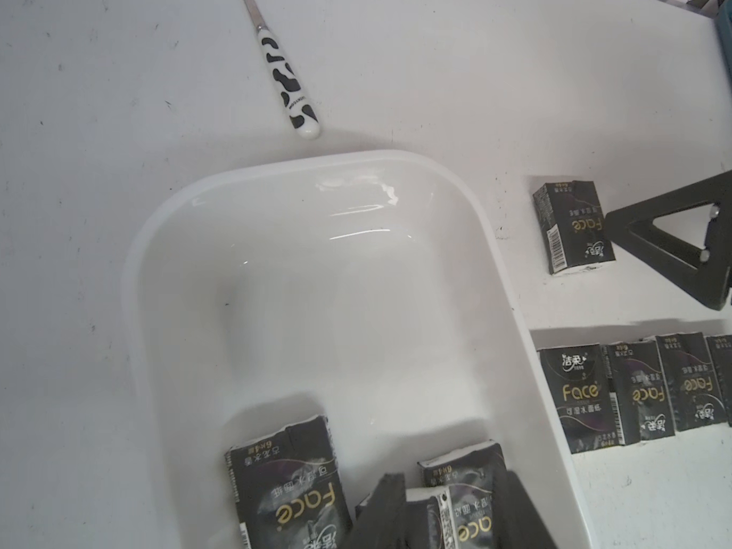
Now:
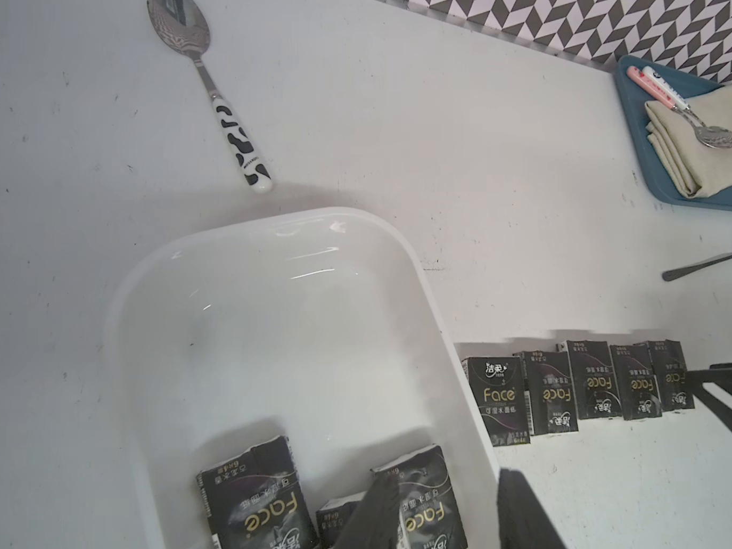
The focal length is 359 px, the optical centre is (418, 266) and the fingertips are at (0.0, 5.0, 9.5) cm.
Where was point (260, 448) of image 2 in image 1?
[296, 428]
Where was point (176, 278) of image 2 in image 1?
[209, 228]
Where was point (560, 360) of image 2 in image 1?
[648, 353]
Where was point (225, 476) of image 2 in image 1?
[256, 458]
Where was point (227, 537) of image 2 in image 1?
[256, 528]
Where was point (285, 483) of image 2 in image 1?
[322, 471]
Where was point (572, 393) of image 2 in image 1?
[665, 392]
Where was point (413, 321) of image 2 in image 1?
[475, 295]
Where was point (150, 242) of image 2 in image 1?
[183, 183]
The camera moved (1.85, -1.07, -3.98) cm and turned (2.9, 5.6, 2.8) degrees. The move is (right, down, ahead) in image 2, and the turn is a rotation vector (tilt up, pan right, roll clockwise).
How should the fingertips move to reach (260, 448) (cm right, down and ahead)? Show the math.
Match in image 1: (296, 428)
Lens distortion: small, but non-square pixels can throw off triangulation
Estimated depth ≈ 22.0 cm
Right of the camera ≈ -9.7 cm
Down from the camera ≈ 10.4 cm
Offset = (right, down, depth) - fingertips = (-9.7, 10.4, 22.0) - (0.0, 5.0, 9.5) = (-9.7, 5.4, 12.5) cm
Would the fingertips close on that exact spot? no
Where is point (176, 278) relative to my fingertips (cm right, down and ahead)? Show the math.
Match in image 1: (209, 228)
Lens distortion: small, but non-square pixels can throw off triangulation
Estimated depth ≈ 20.8 cm
Right of the camera = (x - centre x) × depth / focal length = (176 - 418) × 20.8 / 359 = -14.0 cm
Down from the camera = (y - centre y) × depth / focal length = (278 - 266) × 20.8 / 359 = 0.7 cm
Offset = (right, down, depth) - fingertips = (-14.0, 0.7, 20.8) - (0.0, 5.0, 9.5) = (-14.0, -4.3, 11.3) cm
Would the fingertips close on that exact spot? no
